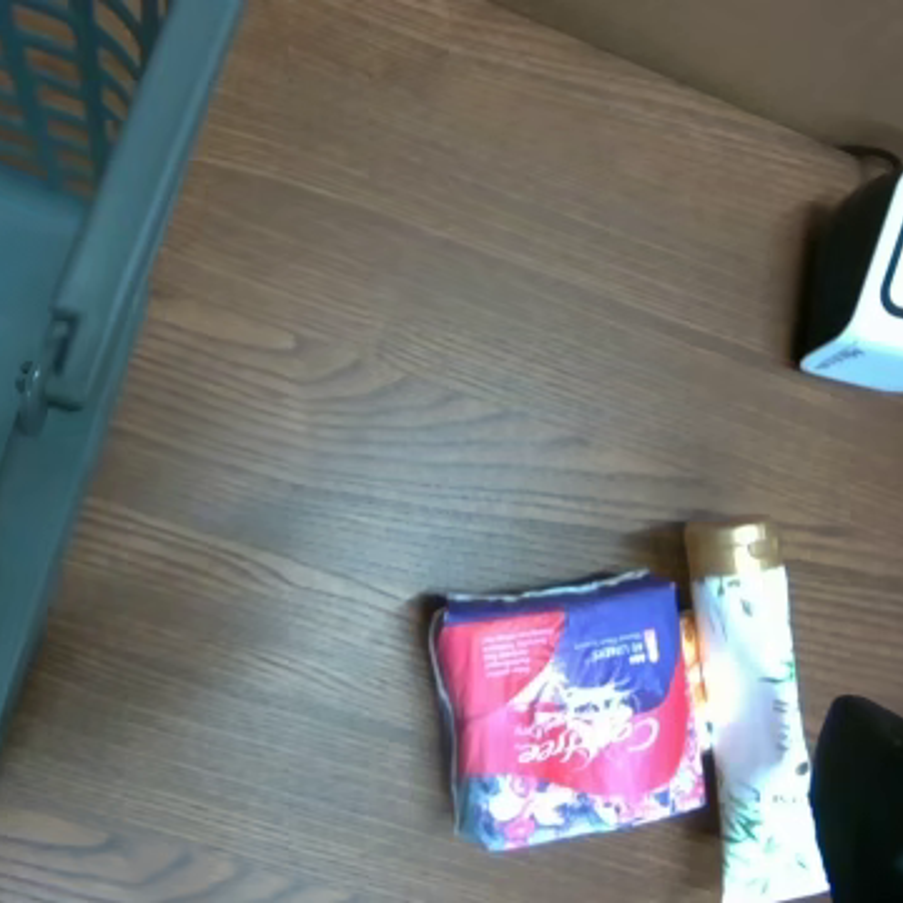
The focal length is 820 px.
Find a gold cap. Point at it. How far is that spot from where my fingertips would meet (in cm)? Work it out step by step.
Where the fingertips would meet: pixel (364, 742), depth ≈ 9.5 cm
Gold cap: pixel (733, 548), depth ≈ 44.0 cm
Forward = object depth − fingertip depth = 44.0 − 9.5 = 34.5 cm
Right of the fingertips ≈ 19.6 cm
Down from the fingertips ≈ 1.7 cm
Total distance = √(forward² + right² + down²) = √(34.5² + 19.6² + 1.7²) = 39.7 cm
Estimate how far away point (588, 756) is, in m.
0.409
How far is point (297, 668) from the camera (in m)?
0.446
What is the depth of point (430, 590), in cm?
46.5
